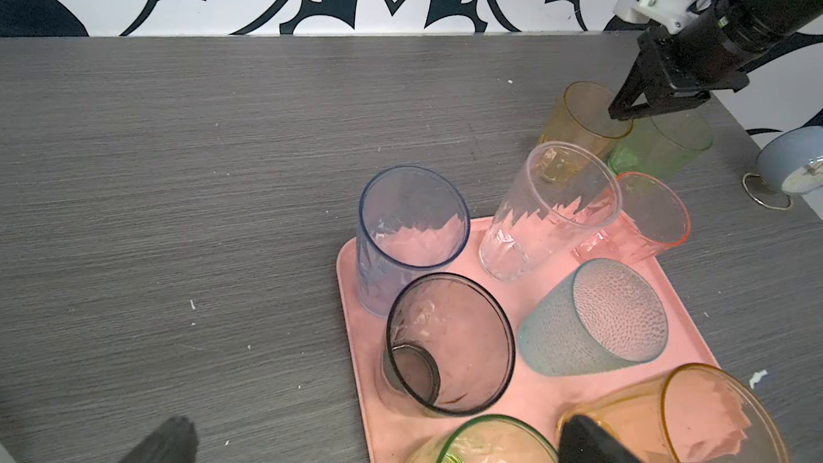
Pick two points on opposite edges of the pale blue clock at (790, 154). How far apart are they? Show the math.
Real size ≈ 8.7 cm
Edges: (779, 135), (812, 190)
Size in pixels = sqrt((812 - 779)^2 + (190 - 135)^2) = 64 px
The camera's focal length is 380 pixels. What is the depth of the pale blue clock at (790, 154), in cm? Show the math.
Distance = focal length * real size / size in pixels = 380 * 8.7 / 64 = 51.7 cm
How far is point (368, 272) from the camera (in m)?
0.30
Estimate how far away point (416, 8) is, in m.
0.62
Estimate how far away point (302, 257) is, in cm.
40.4
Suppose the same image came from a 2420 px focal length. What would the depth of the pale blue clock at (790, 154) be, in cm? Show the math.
Distance = focal length * real size / size in pixels = 2420 * 8.7 / 64 = 329.0 cm
